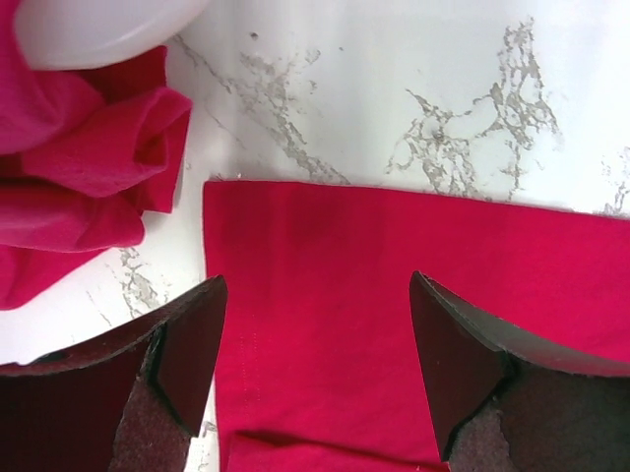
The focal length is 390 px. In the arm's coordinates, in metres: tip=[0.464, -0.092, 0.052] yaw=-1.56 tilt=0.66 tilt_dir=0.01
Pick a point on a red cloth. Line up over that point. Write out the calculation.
Red cloth: pixel (320, 392)
Spot straight below the gripper: (317, 259)
Error right in the image ≈ 0.001 m
Error up in the image ≈ -0.075 m
Image right, in the arm's axes = (cos(yaw), sin(yaw)) = (cos(-1.56), sin(-1.56)) = (0.011, -1.000)
Image up, in the arm's axes = (-sin(yaw), cos(yaw)) = (1.000, 0.011)
Move = error right × image right + error up × image up = 0.001 × (0.011, -1.000) + (-0.075) × (1.000, 0.011) = (-0.075, -0.002) m
Target = tip + move = (0.464, -0.092) + (-0.075, -0.002) = (0.389, -0.094) m
Distance to move = √((-0.075)² + (-0.002)²) = 0.075 m
Lined up before moving (within 0.02 m)? 0.075 ≥ 0.02, so no
